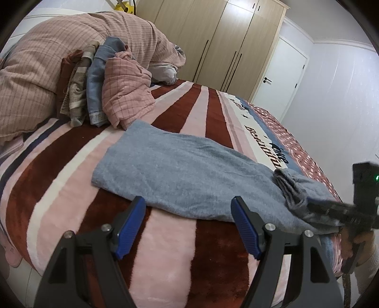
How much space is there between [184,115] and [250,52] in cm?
195.4

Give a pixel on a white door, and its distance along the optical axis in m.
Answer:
[282,78], 2.079 m

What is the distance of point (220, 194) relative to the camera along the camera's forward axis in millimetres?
200

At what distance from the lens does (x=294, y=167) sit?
1.304ft

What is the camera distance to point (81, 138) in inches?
8.67

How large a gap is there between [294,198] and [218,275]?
20.8 centimetres

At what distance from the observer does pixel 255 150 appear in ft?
1.318

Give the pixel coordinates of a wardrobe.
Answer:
(213,34)

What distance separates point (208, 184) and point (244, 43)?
7.206 ft

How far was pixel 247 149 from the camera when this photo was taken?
382 mm

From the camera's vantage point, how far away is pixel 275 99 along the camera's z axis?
236.5 centimetres

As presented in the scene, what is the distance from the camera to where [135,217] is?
0.301 ft

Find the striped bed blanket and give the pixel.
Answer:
(165, 248)

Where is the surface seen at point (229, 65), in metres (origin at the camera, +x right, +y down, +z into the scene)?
(0.584, -1.327, 1.672)

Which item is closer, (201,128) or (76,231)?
(76,231)

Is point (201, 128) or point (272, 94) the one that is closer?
point (201, 128)

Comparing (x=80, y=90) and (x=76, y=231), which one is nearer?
(x=76, y=231)

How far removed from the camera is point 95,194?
0.154 meters

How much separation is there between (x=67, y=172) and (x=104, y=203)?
8.3 centimetres

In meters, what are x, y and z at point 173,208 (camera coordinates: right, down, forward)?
(-0.018, 0.060, 0.170)

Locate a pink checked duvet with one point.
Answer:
(47,70)
